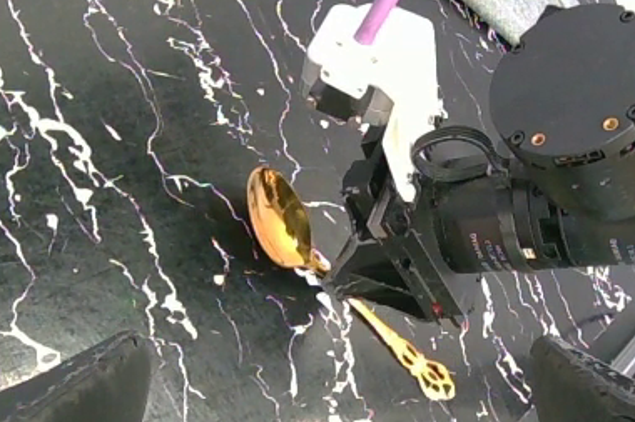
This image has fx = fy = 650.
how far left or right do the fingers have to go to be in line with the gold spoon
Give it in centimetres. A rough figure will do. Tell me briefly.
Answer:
Something like 4 centimetres left.
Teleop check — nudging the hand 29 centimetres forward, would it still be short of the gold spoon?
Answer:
No.
